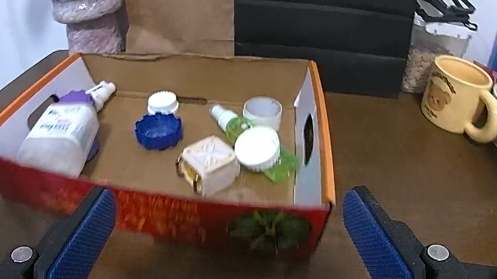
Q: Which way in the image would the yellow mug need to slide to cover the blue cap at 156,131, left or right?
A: left
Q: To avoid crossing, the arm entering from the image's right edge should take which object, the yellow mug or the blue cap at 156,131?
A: the yellow mug
